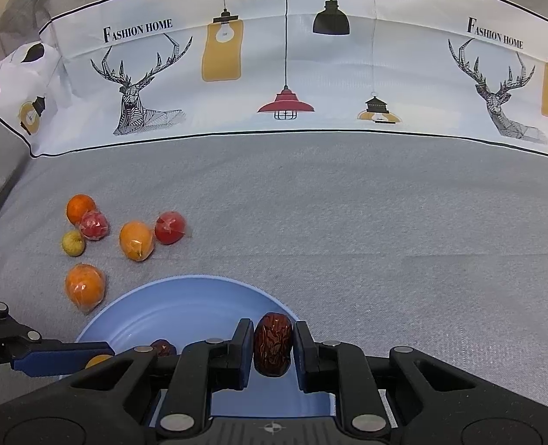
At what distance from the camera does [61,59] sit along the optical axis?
1.547 feet

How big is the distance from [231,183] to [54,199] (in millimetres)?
249

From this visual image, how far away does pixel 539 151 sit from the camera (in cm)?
40.0

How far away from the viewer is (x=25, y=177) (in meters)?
0.415

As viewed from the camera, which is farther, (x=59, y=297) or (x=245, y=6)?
(x=245, y=6)

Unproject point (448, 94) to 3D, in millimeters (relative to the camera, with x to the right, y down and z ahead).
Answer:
(292, -223, 466)

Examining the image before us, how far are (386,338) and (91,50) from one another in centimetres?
63.3

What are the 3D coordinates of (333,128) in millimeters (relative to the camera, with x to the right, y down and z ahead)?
(81, -131, 433)

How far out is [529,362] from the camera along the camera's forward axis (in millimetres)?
195

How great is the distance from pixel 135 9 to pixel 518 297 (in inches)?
26.34

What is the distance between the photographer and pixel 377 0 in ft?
1.345

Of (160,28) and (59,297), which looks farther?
(160,28)

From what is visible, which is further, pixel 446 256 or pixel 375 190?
pixel 375 190

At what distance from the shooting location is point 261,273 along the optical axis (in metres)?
0.280

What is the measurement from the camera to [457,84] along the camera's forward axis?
46.0 cm

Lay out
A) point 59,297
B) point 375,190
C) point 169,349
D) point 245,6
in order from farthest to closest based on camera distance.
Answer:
point 245,6 → point 375,190 → point 59,297 → point 169,349

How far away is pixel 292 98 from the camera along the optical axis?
1.570 ft

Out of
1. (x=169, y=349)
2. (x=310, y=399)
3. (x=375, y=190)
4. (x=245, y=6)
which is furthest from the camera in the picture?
(x=245, y=6)

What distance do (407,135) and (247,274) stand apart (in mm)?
300

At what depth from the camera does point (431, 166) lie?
1.212 ft

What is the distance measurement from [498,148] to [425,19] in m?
0.237

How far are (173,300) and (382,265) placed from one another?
0.182m

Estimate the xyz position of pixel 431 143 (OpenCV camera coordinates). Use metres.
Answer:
(0.216, -0.113, 0.404)
